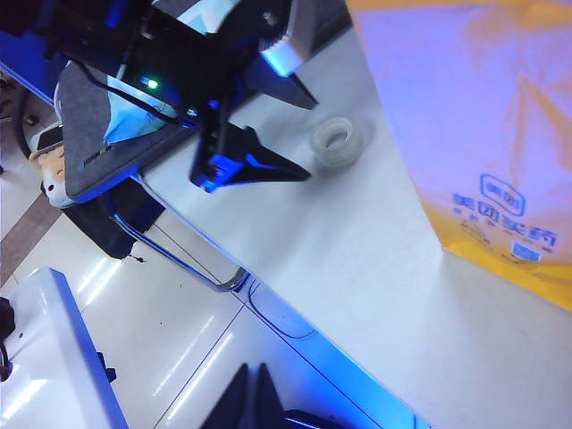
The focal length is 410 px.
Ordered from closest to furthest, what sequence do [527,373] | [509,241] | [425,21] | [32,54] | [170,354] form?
[425,21], [509,241], [527,373], [32,54], [170,354]

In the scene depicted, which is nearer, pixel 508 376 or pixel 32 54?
pixel 508 376

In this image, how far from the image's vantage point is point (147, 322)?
59.01 inches

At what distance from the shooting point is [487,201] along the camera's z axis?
17.5 centimetres

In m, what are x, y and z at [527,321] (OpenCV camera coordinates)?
(0.140, 0.064, 0.241)

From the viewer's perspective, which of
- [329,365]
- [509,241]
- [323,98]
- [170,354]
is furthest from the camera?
[170,354]

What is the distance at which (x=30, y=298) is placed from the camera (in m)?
0.482

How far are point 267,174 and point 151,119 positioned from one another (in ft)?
0.694

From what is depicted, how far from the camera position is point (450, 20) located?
0.338ft

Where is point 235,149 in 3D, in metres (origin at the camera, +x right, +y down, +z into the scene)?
(-0.037, -0.042, 0.267)

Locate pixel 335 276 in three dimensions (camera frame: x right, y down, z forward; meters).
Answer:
(0.034, 0.049, 0.312)

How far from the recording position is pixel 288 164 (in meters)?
0.318

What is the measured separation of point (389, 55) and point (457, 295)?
0.617 ft

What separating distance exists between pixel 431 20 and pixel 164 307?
5.011 ft

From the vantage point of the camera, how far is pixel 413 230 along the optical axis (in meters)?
0.300

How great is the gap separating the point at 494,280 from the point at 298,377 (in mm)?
992

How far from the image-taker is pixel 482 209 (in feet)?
0.606

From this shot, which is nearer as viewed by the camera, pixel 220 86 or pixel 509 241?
pixel 509 241

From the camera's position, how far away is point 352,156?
354 mm

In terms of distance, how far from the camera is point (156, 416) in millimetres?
1306

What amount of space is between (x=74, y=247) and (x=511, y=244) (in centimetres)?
207.1

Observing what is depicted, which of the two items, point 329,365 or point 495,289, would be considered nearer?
point 495,289

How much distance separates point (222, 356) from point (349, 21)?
111.8cm
